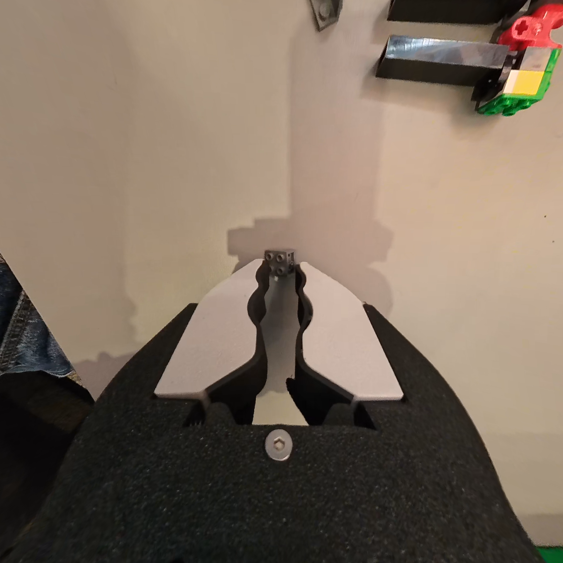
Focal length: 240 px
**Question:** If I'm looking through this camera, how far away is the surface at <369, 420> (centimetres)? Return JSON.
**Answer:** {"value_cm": 6}

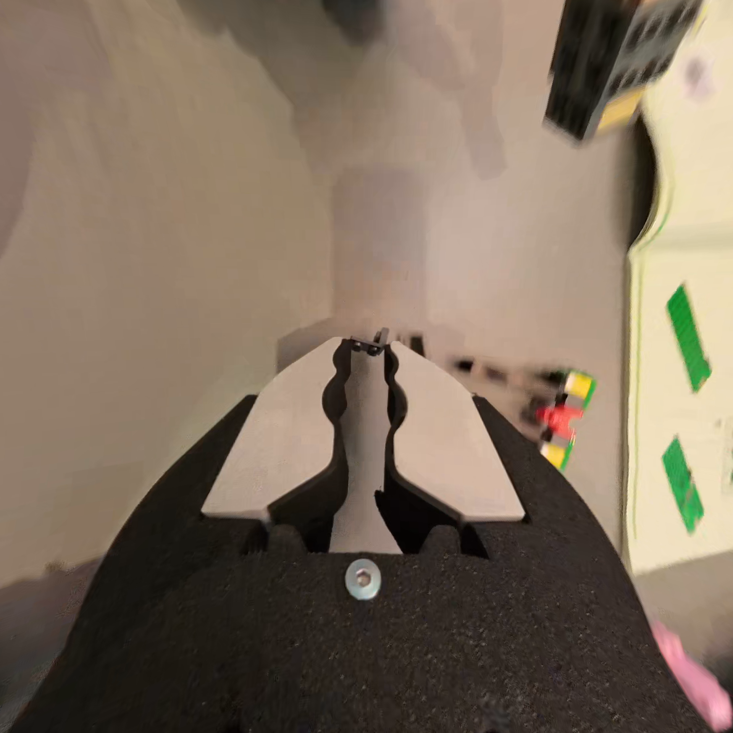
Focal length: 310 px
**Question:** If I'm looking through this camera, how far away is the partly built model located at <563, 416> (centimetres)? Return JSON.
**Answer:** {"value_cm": 17}

